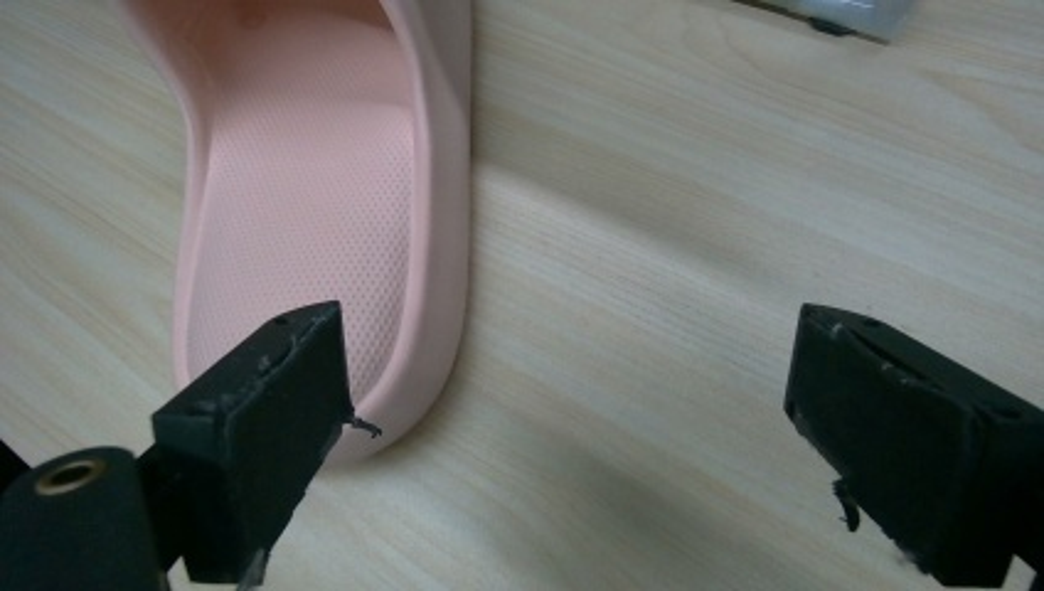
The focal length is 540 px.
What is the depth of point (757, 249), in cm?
16.4
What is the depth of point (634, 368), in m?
0.159
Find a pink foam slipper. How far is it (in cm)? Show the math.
Location: (321, 84)
Opposite edges: (183, 229), (466, 229)
Apparent size = 466 - 183 = 283 px
True size ~ 8.9 cm
Distance from the camera = focal length * true size / apparent size = 540 * 8.9 / 283 = 17.0 cm
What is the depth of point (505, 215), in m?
0.182
